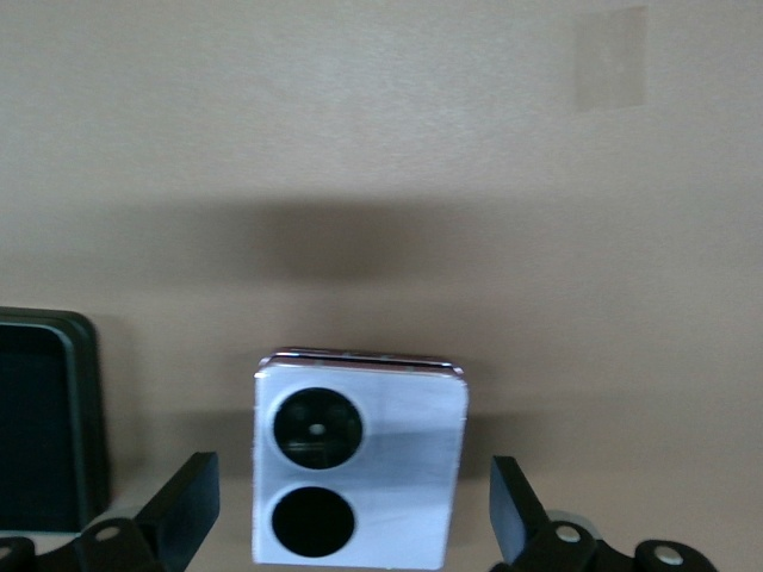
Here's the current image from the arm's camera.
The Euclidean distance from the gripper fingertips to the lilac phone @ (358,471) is 0.5 centimeters.
